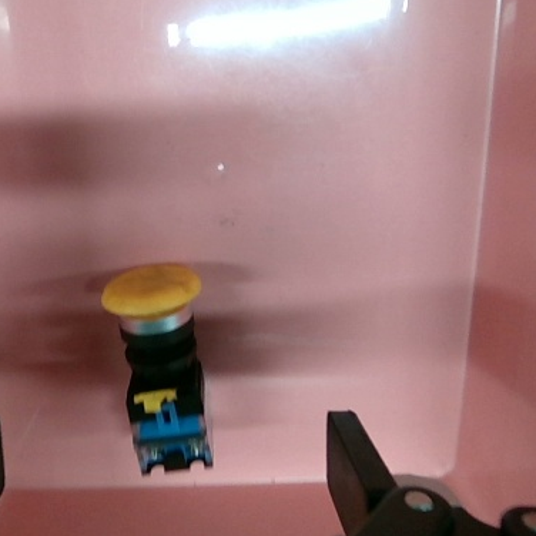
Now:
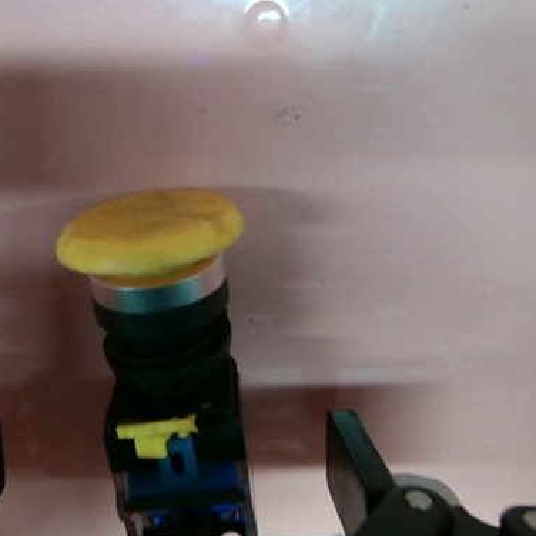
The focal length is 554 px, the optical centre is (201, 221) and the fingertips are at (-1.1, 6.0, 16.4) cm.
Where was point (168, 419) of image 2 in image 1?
[161, 389]
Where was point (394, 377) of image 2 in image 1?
[294, 371]
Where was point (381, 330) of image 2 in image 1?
[286, 342]
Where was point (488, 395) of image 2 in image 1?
[355, 382]
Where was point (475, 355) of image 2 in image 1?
[344, 358]
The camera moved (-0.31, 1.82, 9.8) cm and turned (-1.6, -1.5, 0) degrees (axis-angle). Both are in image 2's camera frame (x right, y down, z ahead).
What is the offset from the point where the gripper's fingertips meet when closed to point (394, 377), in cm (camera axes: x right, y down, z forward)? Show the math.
Match in image 1: (294, 371)
Lens distortion: small
Without the rotation = (294, 371) rotated by (1.6, 1.5, 0) degrees = (308, 355)
Shift in x = 308 - 394 = -86 px
Pixels from centre = 308 - 201 = 107 px
Depth = (focal length · move right - pixels from centre · move ahead) / shift = (554 · (-0.31) - 107 · 9.8) / (-86) = (-171.74 - 1048.6) / (-86) = -1220.34 / (-86) = 14.2 cm
Right of the camera = (x - centre x) · depth / focal length = (394 - 201) · 14.2 / 554 = 4.9 cm
Down from the camera = (y - centre y) · depth / focal length = (377 - 221) · 14.2 / 554 = 4.0 cm
From the fingertips = (right, down, depth) - fingertips = (4.9, 4.0, 14.2) - (-1.1, 6.0, 16.4) = (6.0, -2.0, -2.2) cm
Would the fingertips close on that exact spot? no
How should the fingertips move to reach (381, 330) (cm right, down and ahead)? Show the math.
Match in image 1: (286, 342)
Lens distortion: small
Without the rotation = (286, 342) rotated by (1.6, 1.5, 0) degrees = (300, 326)
Shift in x = 300 - 381 = -81 px
Pixels from centre = 300 - 201 = 99 px
Depth = (focal length · move right - pixels from centre · move ahead) / shift = (554 · (-0.31) - 99 · 9.8) / (-81) = (-171.74 - 970.2) / (-81) = -1141.94 / (-81) = 14.1 cm
Right of the camera = (x - centre x) · depth / focal length = (381 - 201) · 14.1 / 554 = 4.6 cm
Down from the camera = (y - centre y) · depth / focal length = (330 - 221) · 14.1 / 554 = 2.8 cm
From the fingertips = (right, down, depth) - fingertips = (4.6, 2.8, 14.1) - (-1.1, 6.0, 16.4) = (5.7, -3.2, -2.3) cm
Would the fingertips close on that exact spot? no
